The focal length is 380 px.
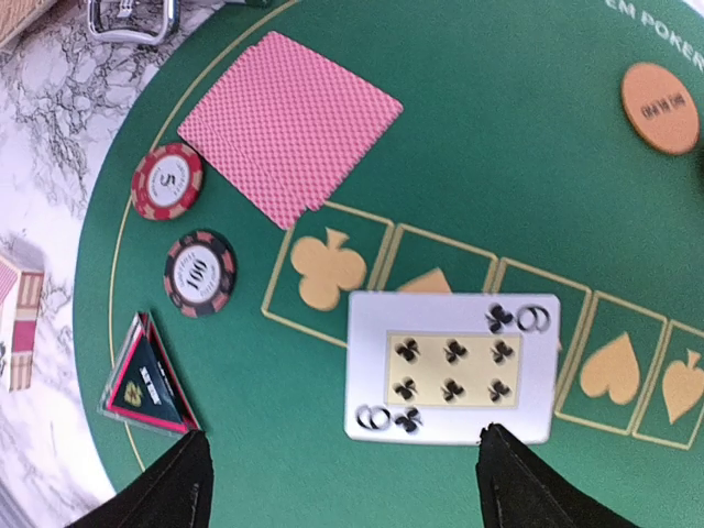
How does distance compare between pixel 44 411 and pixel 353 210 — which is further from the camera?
pixel 44 411

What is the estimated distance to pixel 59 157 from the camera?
0.21 metres

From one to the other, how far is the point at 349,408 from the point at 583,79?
189 mm

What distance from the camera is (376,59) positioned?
0.540 ft

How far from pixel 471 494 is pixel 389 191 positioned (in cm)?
13.8

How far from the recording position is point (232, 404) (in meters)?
0.16

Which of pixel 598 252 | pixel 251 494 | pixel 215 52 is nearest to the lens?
pixel 598 252

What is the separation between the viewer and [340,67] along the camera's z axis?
0.550 ft

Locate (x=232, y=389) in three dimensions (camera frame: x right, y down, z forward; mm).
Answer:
(-51, 60, 165)

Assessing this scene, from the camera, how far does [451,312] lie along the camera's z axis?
0.15 metres

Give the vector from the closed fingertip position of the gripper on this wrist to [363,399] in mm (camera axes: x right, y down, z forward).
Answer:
(8, 6, 58)

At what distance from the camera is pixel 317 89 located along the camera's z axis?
169 millimetres

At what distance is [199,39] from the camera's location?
0.19 metres

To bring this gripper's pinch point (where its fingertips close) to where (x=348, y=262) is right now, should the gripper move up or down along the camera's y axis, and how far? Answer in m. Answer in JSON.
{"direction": "up", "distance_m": 0.051}

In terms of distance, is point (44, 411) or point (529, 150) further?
point (44, 411)

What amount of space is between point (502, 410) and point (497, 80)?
146 mm

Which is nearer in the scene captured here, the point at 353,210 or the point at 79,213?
the point at 353,210

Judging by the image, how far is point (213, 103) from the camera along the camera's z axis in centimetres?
18.0

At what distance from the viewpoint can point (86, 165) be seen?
0.662ft

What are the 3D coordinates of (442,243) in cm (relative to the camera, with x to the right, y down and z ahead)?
(4.1, -0.7, 15.1)

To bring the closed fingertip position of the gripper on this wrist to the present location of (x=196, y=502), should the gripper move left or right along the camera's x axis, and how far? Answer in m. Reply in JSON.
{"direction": "left", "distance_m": 0.039}

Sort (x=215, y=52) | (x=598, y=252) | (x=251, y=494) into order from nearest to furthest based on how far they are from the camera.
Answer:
(x=598, y=252), (x=251, y=494), (x=215, y=52)

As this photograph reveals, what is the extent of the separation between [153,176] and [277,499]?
17.4cm

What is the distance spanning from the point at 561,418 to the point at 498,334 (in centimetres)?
4.9

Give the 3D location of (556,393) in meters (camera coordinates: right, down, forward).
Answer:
(0.090, 0.056, 0.136)

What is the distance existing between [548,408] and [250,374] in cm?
13.2

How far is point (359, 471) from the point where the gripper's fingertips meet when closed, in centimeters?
6.9
